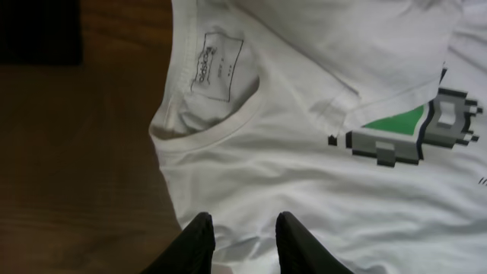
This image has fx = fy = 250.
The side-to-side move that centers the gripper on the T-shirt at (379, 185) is 0.137 m right.
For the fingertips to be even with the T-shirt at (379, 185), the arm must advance 0.132 m.
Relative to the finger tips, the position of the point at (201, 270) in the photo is lower.
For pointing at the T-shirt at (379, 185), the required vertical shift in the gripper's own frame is down.
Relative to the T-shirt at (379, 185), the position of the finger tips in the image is lower.
